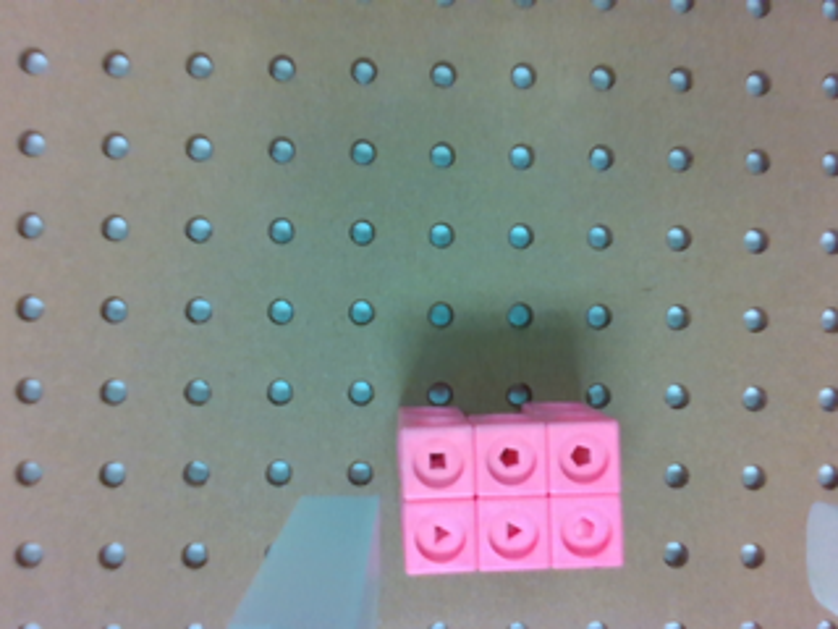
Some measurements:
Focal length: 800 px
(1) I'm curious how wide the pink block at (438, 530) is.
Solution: I'd estimate 0.019 metres.
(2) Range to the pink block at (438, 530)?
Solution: 0.217 metres.
